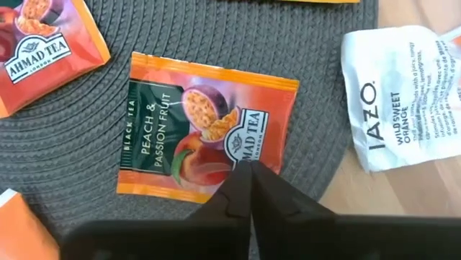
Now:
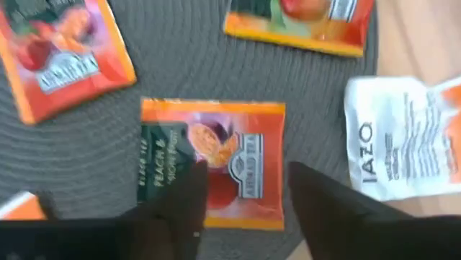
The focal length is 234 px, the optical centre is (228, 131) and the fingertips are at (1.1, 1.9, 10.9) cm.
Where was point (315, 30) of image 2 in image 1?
out of view
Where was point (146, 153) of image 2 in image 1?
[134, 116]
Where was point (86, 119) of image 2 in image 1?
[63, 106]
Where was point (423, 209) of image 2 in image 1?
[440, 173]
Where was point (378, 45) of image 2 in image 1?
out of view
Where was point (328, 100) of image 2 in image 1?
[324, 58]
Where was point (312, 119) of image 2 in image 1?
[309, 81]
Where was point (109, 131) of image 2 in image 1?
[89, 117]
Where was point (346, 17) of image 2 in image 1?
out of view
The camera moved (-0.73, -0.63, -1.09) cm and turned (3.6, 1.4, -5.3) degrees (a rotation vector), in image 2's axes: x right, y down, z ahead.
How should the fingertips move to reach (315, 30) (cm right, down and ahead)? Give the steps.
In image 1: out of view, so can't triangulate
Depth: about 12.1 cm
Right of the camera = (x - centre x) * depth / focal length = (315 - 228) * 12.1 / 234 = 4.5 cm
Down from the camera = (y - centre y) * depth / focal length = (30 - 131) * 12.1 / 234 = -5.2 cm
From the fingertips = (right, down, depth) - fingertips = (4.5, -5.2, 12.1) - (1.1, 1.9, 10.9) = (3.4, -7.1, 1.2) cm
Between the fingers? no
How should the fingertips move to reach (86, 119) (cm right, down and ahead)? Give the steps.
In image 1: (63, 106)
Lens distortion: small
With the camera's turn undone = (63, 106) rotated by (-3.6, -1.4, 5.3) degrees = (58, 105)
Parallax in x = 58 - 86 = -28 px
Pixels from centre = 58 - 228 = -170 px
Depth = (focal length * move right - pixels from centre * move ahead) / parallax = (234 * (-0.73) - (-170) * (-1.09)) / (-28) = (-170.82 - 185.3) / (-28) = -356.12 / (-28) = 12.7 cm
Right of the camera = (x - centre x) * depth / focal length = (86 - 228) * 12.7 / 234 = -7.7 cm
Down from the camera = (y - centre y) * depth / focal length = (119 - 131) * 12.7 / 234 = -0.7 cm
From the fingertips = (right, down, depth) - fingertips = (-7.7, -0.7, 12.7) - (1.1, 1.9, 10.9) = (-8.8, -2.6, 1.8) cm
Between the fingers? no
